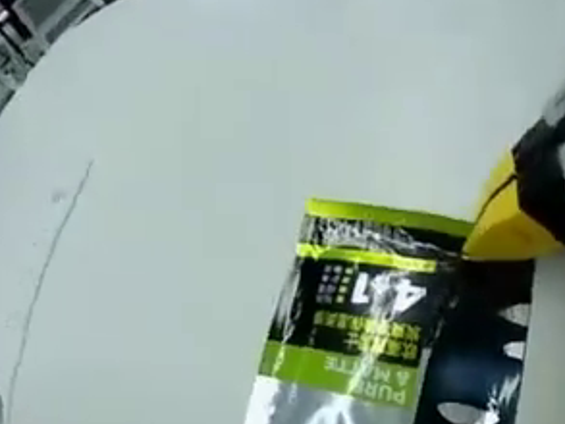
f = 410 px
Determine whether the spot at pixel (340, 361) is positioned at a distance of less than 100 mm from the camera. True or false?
false
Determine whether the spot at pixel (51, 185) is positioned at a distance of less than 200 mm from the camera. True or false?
false
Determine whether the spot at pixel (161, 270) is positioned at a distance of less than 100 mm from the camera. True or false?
false
